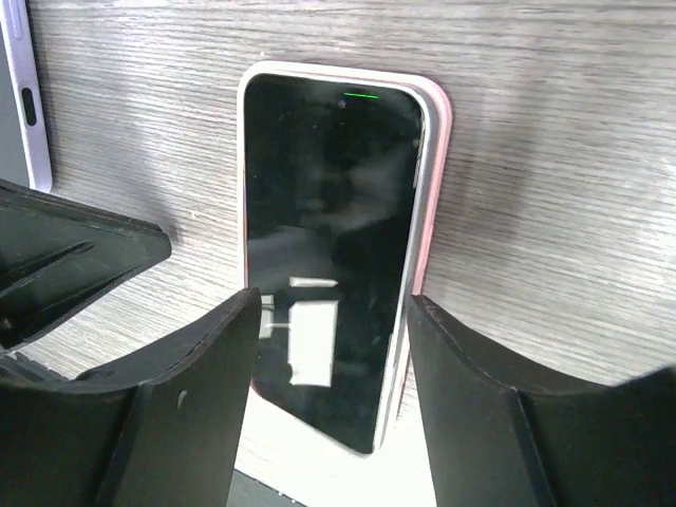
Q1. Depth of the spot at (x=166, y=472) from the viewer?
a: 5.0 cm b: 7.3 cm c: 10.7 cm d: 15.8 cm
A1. b: 7.3 cm

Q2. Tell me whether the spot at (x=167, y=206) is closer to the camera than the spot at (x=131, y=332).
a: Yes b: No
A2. a: Yes

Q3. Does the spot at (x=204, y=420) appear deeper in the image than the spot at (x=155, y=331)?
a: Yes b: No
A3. b: No

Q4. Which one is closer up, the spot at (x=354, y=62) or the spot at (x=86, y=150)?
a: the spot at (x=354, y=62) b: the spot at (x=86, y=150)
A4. a: the spot at (x=354, y=62)

